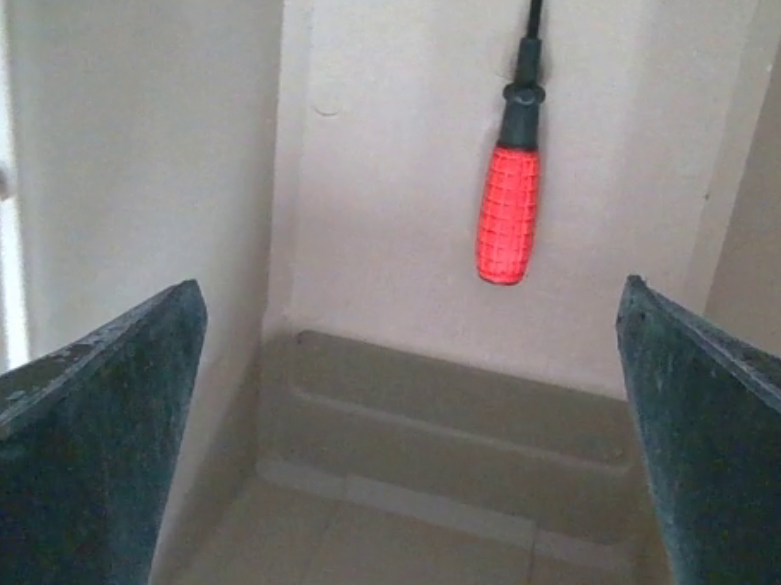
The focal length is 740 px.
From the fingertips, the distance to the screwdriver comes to 0.150 m.
